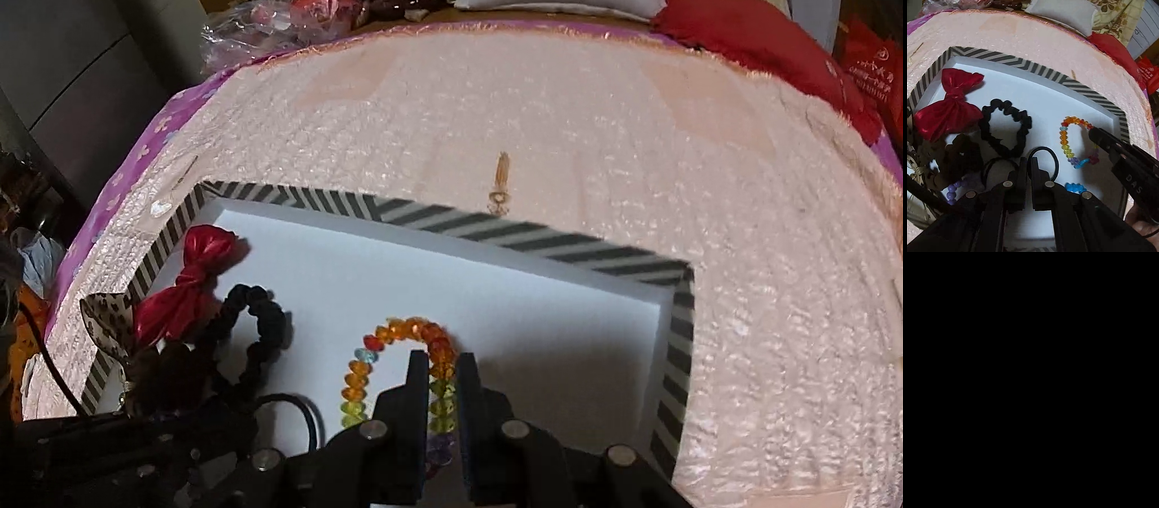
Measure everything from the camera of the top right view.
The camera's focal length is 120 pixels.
Operator: I'd like the distance from the camera to the dark scrunchie near (965, 155).
A: 13.8 cm
B: 6.9 cm
C: 4.9 cm
D: 9.8 cm
Robot: D
Operator: From where this photo was taken, how far away is the black scrunchie near (1006, 126)?
A: 4.9 cm
B: 13.8 cm
C: 2.9 cm
D: 8.2 cm
Robot: B
Operator: Seen from the camera, which is farther off, point (1086, 110) or point (986, 176)?
A: point (986, 176)
B: point (1086, 110)
Robot: B
Operator: Which sits in front relative to the camera, point (997, 147) or point (1121, 85)?
A: point (1121, 85)
B: point (997, 147)
Robot: B
Operator: How far from the camera would you say the red bow near (951, 104) is?
A: 2.8 cm
B: 10.5 cm
C: 5.4 cm
Robot: B
Operator: Tell which is farther away: point (1086, 88) or point (974, 132).
A: point (1086, 88)
B: point (974, 132)
Robot: A
Operator: Is point (1116, 119) at less than 50 cm from the camera?
A: No
B: Yes
Robot: B
Operator: how far apart the red bow near (951, 104) and point (1121, 85)
A: 81.2 cm
B: 145.1 cm
C: 259.3 cm
D: 45.5 cm
Robot: D
